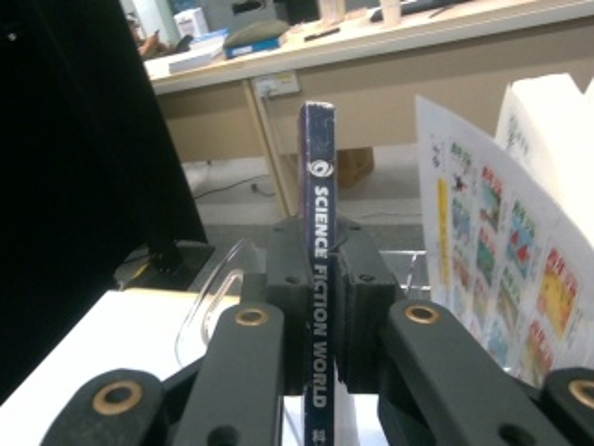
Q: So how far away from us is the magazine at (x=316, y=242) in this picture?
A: 10 centimetres
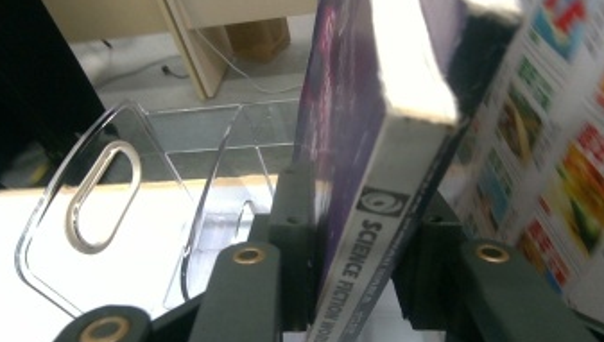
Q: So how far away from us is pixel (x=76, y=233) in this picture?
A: 22 centimetres
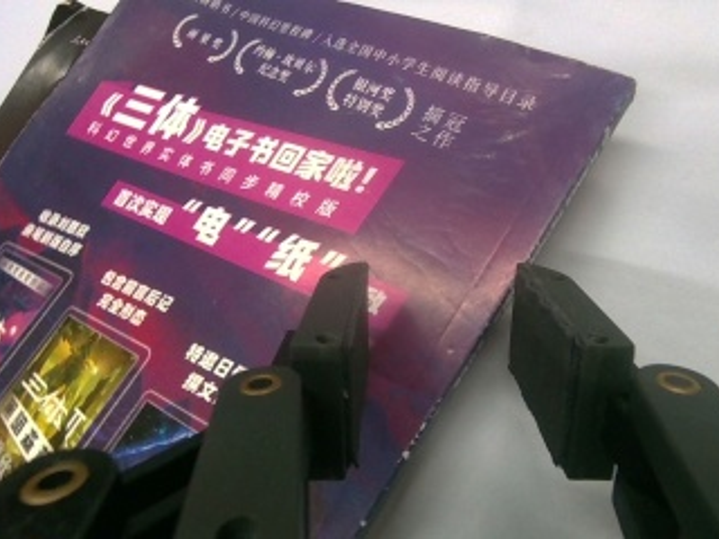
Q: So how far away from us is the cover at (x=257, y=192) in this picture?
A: 14 centimetres
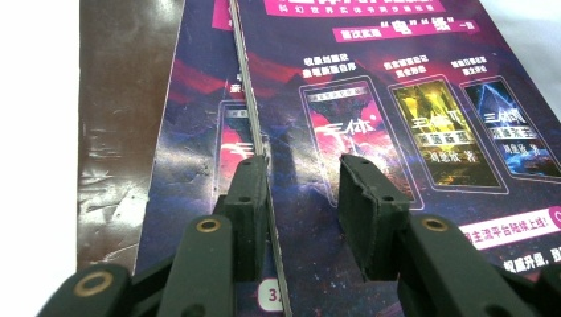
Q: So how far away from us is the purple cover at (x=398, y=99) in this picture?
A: 15 centimetres
